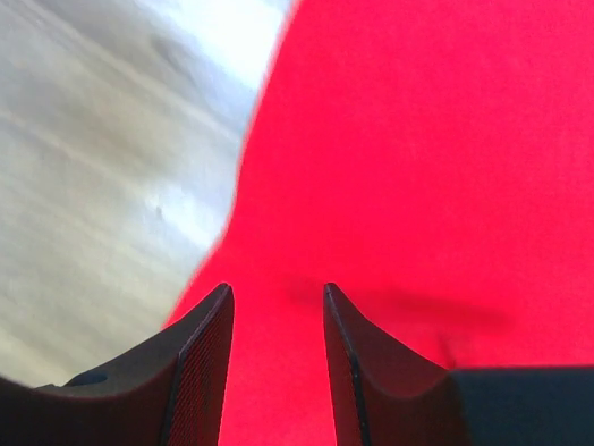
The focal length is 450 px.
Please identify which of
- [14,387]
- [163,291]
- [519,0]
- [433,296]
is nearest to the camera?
[14,387]

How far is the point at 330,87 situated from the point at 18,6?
15.0cm

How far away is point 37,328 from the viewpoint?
239mm

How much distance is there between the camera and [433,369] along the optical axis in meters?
0.079

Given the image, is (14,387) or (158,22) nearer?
(14,387)

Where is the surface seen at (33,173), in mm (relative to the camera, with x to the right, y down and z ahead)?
(-132, -25, 220)

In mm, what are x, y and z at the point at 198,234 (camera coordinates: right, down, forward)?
(-47, 5, 212)

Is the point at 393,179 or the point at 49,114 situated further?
the point at 49,114

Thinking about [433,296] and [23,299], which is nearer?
[433,296]

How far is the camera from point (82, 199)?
0.219 m

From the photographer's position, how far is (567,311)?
0.186 metres

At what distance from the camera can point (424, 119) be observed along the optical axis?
0.181 meters

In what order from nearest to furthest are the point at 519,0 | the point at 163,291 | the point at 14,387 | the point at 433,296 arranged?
the point at 14,387, the point at 519,0, the point at 433,296, the point at 163,291

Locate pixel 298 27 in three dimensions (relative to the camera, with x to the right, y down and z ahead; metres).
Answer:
(0.001, -0.080, 0.185)

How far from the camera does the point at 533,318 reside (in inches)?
7.42

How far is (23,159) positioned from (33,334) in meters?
0.095

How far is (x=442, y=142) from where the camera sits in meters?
0.181

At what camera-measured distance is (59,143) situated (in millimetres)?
215

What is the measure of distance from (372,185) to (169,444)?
0.138m

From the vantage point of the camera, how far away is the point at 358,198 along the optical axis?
191mm

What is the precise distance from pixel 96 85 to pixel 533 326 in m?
0.223

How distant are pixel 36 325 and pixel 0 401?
9.25 inches

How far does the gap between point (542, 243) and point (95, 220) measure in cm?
20.5
